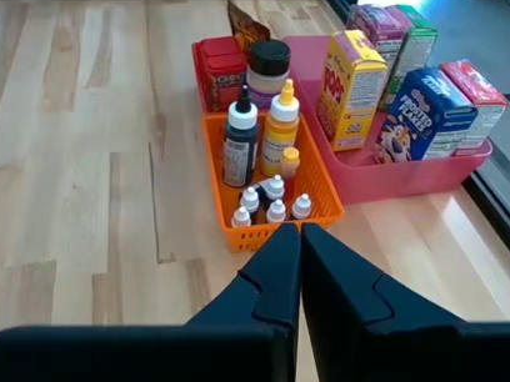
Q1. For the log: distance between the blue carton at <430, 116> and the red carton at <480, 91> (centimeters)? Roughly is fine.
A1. Somewhere around 6 cm.

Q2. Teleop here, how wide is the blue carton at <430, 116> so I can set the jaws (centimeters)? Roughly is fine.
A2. I'd put it at 8 cm.

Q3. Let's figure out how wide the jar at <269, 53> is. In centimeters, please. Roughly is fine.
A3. Around 4 cm, I'd say.

